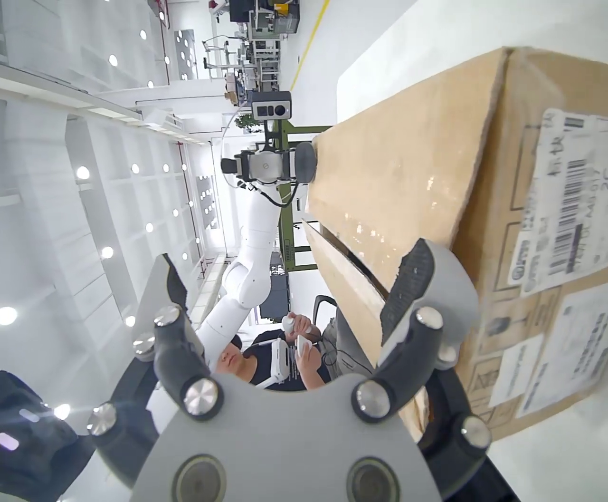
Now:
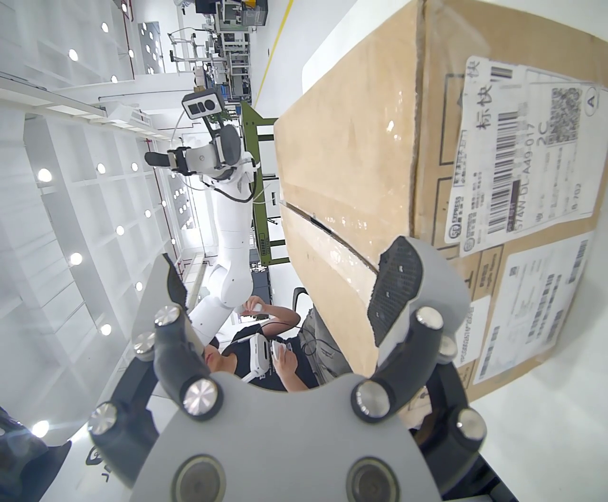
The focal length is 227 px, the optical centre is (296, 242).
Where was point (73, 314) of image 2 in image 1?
[102, 304]
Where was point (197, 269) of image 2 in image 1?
[219, 268]
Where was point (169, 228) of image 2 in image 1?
[195, 227]
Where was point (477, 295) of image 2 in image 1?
[532, 333]
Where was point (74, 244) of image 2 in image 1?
[107, 238]
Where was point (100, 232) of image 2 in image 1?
[131, 228]
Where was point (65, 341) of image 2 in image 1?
[92, 330]
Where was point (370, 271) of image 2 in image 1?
hidden
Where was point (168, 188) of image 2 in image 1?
[195, 189]
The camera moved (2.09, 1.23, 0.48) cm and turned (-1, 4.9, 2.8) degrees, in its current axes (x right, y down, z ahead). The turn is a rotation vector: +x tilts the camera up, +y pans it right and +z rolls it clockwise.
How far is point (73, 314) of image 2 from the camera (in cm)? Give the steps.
In image 1: (102, 304)
Lens distortion: too large to triangulate
Depth by eye ≈ 376.3 cm
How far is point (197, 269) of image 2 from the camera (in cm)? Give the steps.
In image 1: (219, 268)
Lens distortion: small
Without the rotation = (219, 268) rotated by (1, -4.9, -2.8) degrees = (198, 269)
Disparity in x = 198 − 197 = 1 px, too small to triangulate
Depth by eye ≈ 672.4 cm
